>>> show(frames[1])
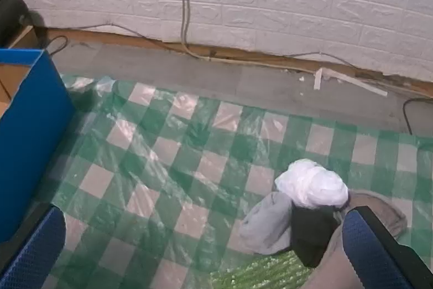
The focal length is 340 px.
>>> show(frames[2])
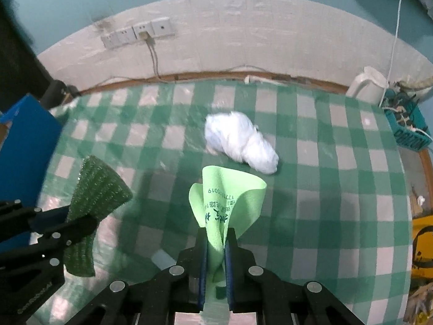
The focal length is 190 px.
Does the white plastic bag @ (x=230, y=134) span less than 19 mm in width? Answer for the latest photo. no
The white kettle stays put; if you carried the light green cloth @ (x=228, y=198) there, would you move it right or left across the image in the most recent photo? right
